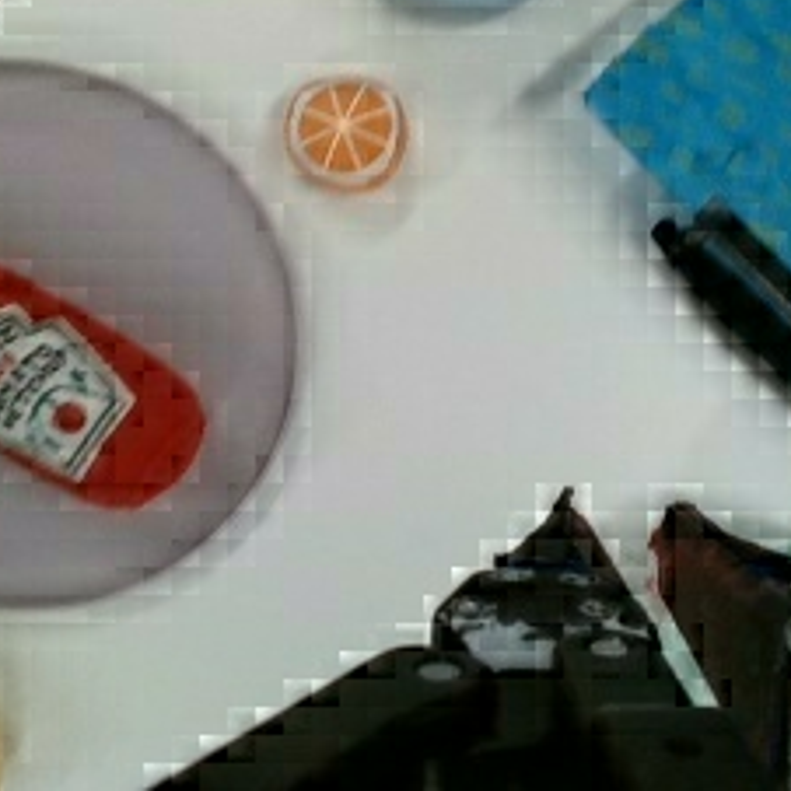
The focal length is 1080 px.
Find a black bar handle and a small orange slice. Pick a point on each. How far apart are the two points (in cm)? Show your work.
Black bar handle: pixel (789, 327), depth ≈ 51.7 cm
Small orange slice: pixel (344, 127), depth ≈ 52.1 cm
Offset across the image ≈ 23.2 cm
Depth offset = 52.1 − 51.7 = 0.4 cm
Distance = √(offset across the image² + depth offset²) = √(23.2² + 0.4²) = 23.2 cm
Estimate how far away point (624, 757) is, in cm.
7.9
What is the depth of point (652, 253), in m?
0.530
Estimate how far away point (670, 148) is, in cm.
51.2
